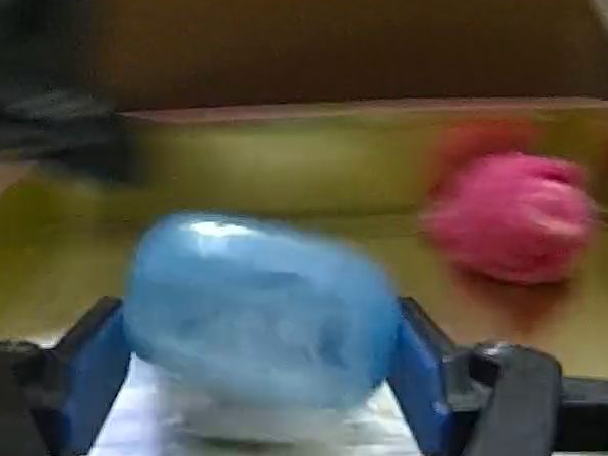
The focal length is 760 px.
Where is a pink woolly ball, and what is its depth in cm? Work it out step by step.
Pixel: (510, 218)
Opposite edges: (493, 277), (528, 154)
Apparent size = sqrt((528 - 493)^2 + (277 - 154)^2) = 128 px
True size: about 5.4 cm
Distance = focal length * true size / apparent size = 760 * 5.4 / 128 = 32.1 cm
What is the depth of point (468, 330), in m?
0.29
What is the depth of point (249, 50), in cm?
37.3
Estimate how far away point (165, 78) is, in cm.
37.4
